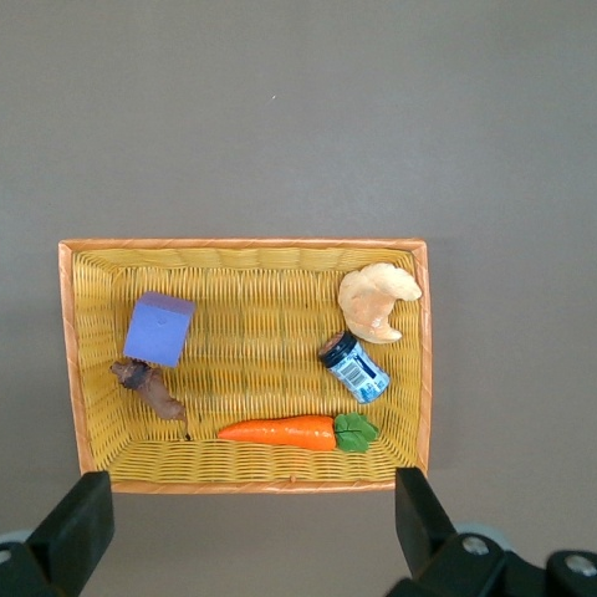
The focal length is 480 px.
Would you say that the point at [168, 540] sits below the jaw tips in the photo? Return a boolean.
True

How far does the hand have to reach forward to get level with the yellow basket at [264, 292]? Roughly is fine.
42 cm

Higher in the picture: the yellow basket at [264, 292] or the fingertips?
The yellow basket at [264, 292]

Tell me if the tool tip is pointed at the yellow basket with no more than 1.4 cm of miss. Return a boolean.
False

